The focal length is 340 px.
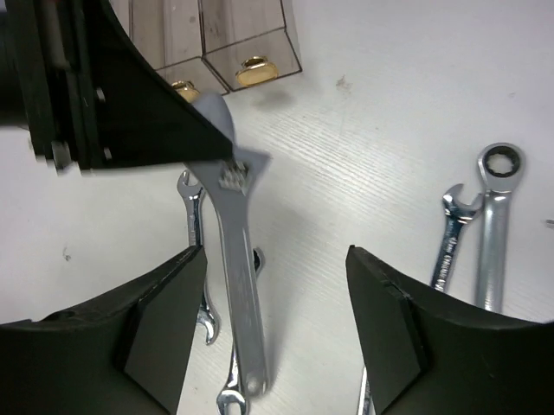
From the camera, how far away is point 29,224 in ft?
1.361

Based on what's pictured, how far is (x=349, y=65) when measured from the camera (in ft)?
1.069

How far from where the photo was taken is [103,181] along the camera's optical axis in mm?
391

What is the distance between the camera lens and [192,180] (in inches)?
13.90

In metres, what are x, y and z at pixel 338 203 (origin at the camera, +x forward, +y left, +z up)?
(0.303, -0.057, 0.002)

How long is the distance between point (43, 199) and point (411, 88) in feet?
1.420

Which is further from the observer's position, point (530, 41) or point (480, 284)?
point (530, 41)

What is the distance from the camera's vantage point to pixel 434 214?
0.277 m

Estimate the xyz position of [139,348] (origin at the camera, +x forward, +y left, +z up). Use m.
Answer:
(0.083, 0.033, -0.035)

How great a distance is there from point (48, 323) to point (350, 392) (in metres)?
0.262

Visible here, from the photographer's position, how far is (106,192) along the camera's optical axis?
0.387 m

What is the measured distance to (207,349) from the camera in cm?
31.5

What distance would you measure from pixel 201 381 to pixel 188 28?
13.76 inches

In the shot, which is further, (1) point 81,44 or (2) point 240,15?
(2) point 240,15

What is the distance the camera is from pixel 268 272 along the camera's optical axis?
1.020ft

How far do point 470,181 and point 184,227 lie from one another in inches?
10.37

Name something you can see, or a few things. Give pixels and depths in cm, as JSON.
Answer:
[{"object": "containers", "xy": [252, 35], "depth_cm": 36.2}, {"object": "long silver adjustable wrench", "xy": [238, 269], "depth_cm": 25.2}]
